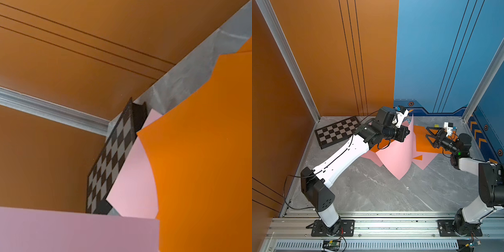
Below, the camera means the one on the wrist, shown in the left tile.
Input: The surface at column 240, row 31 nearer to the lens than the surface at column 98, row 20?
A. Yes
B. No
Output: A
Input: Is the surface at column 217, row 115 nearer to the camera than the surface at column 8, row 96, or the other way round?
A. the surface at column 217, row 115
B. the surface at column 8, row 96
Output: A
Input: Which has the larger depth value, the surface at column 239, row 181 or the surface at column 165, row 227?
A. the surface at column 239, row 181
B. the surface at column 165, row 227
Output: B
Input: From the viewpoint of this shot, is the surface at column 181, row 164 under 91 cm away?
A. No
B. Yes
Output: B
